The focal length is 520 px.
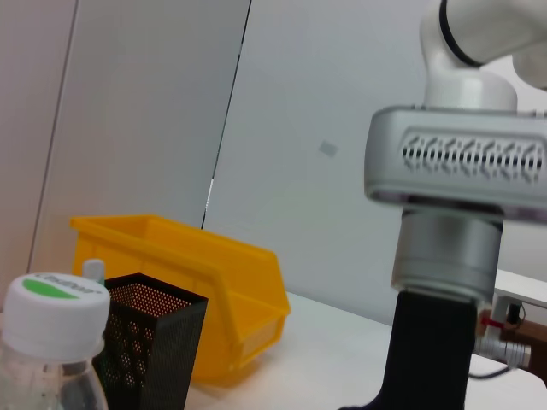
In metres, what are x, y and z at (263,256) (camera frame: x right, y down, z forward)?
(-0.005, 0.058, 0.608)

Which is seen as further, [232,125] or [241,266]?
[232,125]

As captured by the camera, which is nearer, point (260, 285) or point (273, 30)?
point (260, 285)

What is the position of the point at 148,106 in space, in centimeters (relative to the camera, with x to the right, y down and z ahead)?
(-16.3, -13.8, 71.1)

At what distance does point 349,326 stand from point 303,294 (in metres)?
0.137

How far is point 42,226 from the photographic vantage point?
1.942ft

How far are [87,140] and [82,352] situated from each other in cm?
49.6

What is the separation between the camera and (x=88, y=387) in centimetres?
17.4

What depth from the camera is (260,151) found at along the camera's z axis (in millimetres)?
918

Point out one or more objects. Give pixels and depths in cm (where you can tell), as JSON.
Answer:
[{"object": "black mesh pen holder", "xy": [150, 341]}, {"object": "yellow bin", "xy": [193, 273], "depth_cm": 49.6}]

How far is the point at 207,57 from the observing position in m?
0.816

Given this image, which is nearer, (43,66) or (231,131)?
(43,66)

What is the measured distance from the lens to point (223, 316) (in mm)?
485

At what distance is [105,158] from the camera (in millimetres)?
659

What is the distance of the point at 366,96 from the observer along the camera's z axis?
85.6 cm

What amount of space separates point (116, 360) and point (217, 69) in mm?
594

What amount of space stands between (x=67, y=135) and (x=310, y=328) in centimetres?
41.8

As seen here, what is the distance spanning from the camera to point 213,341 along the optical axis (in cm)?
49.1
